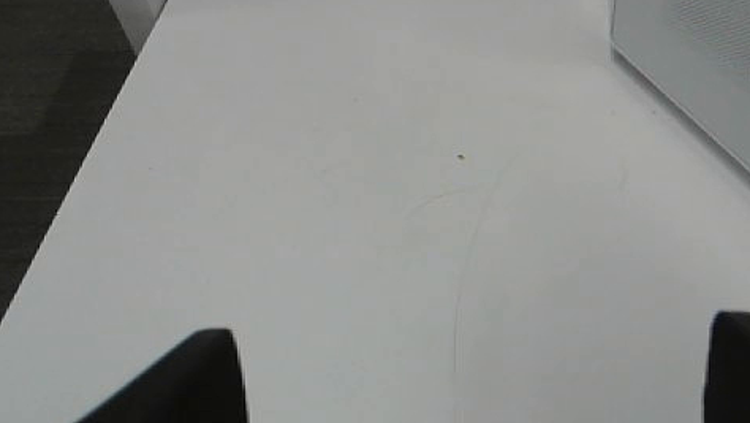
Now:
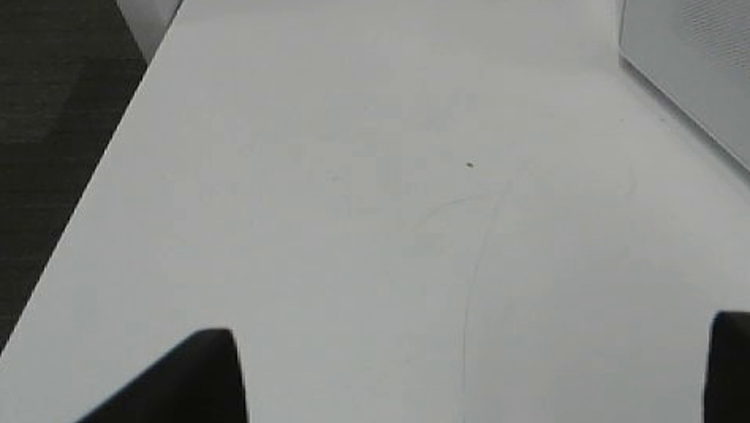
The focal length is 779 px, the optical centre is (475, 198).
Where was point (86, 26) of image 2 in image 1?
[74, 17]
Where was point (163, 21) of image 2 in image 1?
[152, 12]
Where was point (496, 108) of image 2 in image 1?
[487, 101]
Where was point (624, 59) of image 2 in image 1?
[616, 51]
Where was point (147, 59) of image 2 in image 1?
[136, 51]
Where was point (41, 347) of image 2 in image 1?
[30, 341]
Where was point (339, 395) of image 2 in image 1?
[330, 388]
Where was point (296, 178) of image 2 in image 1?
[287, 170]
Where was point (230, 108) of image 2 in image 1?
[220, 100]
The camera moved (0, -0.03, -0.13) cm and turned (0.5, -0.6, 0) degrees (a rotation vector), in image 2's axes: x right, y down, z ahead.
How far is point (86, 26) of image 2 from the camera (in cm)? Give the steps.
Match in image 1: (74, 17)
Lens distortion: small
Corrected for the turn = (74, 17) rotated by (-0.5, 0.6, 0) degrees = (85, 25)
Parallax in x = 85 - 86 = -1 px, too small to triangulate
Estimated depth: about 180.7 cm
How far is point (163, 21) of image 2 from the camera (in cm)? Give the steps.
Match in image 1: (152, 12)
Lens distortion: small
Corrected for the turn = (152, 12) rotated by (-0.5, 0.6, 0) degrees = (162, 20)
Parallax in x = 162 - 163 = -1 px, too small to triangulate
Estimated depth: about 59.8 cm
